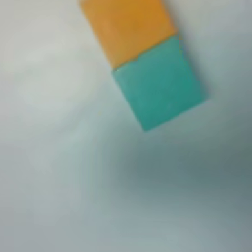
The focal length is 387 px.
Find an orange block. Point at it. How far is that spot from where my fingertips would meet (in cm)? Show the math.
Where the fingertips would meet: at (151, 234), depth ≈ 12.0 cm
Orange block: at (128, 20), depth ≈ 24.4 cm
Forward = object depth − fingertip depth = 24.4 − 12.0 = 12.4 cm
Right of the fingertips ≈ -1.0 cm
Down from the fingertips ≈ -10.3 cm
Straight-line distance = √(forward² + right² + down²) = √(12.4² + (-1.0)² + (-10.3)²) = 16.2 cm
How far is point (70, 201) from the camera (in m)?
0.268
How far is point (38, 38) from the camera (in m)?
0.246
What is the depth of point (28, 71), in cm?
25.0
